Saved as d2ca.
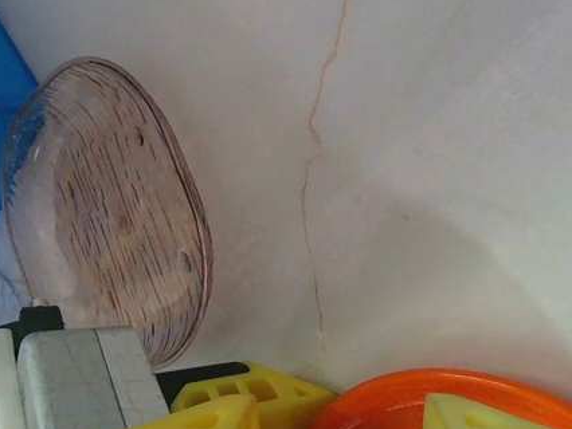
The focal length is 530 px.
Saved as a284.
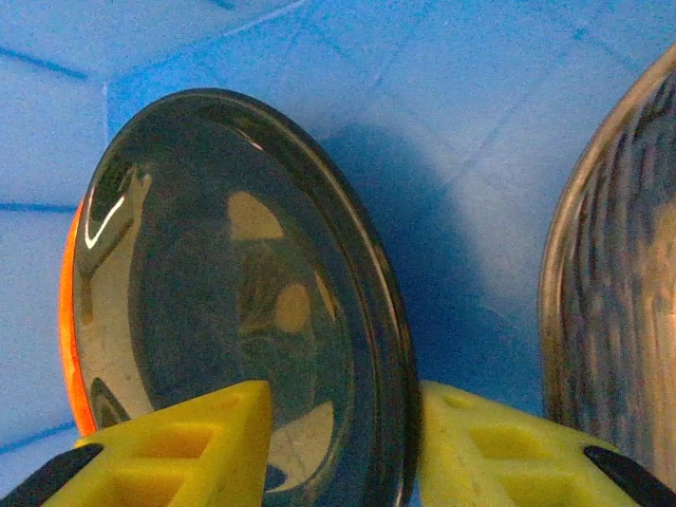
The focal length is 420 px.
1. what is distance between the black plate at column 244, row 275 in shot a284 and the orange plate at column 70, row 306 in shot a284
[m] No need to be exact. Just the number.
0.08
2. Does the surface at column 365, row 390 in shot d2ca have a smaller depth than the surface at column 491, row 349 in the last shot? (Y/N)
N.
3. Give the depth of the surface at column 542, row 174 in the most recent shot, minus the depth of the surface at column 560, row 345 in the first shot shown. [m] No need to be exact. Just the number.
-0.06
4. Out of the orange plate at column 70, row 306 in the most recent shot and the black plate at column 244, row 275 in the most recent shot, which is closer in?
black plate
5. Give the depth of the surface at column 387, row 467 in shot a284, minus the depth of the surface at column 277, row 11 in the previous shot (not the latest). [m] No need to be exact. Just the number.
-0.11
